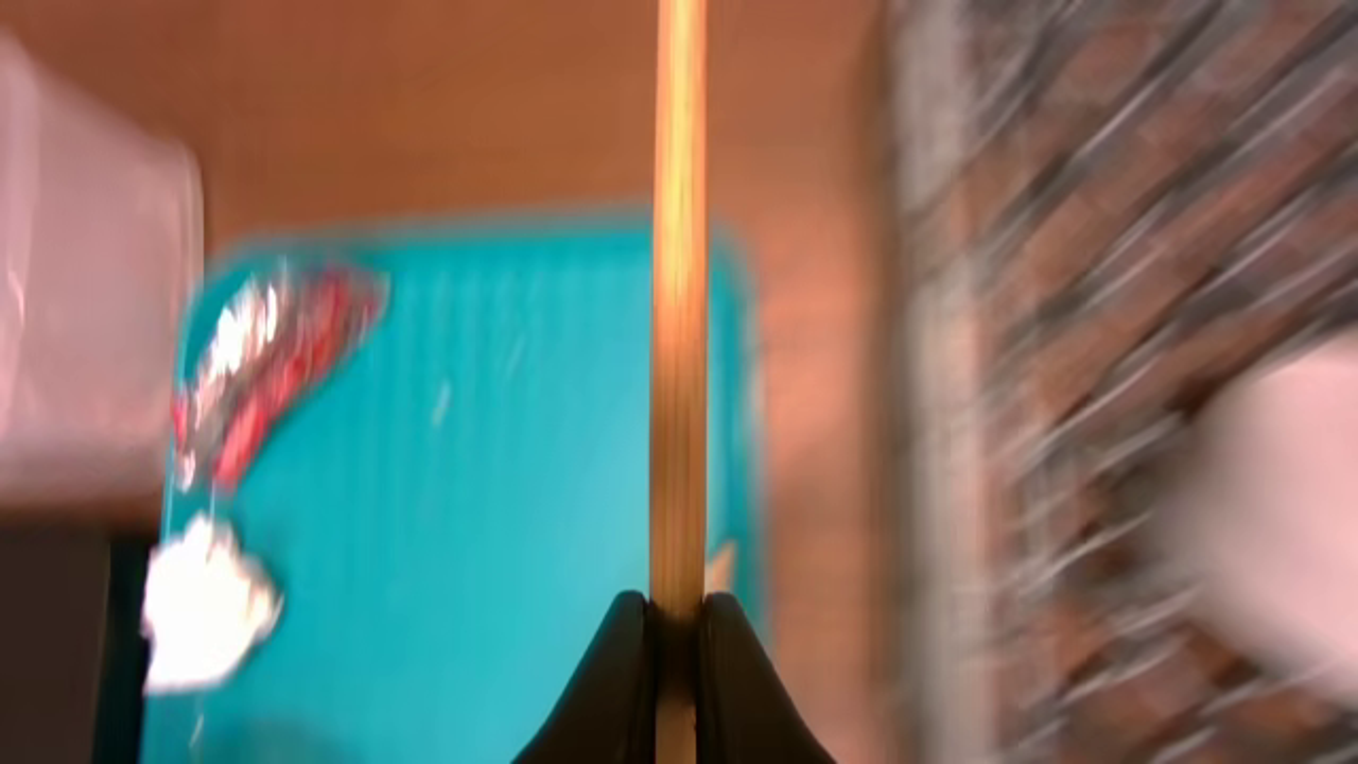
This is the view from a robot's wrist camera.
Width-wise, the red-and-silver wrapper comes in at 4.9 centimeters.
The longest side of the red-and-silver wrapper is approximately 12.5 centimeters.
From the lens, the red-and-silver wrapper is about 31.5 centimeters away.
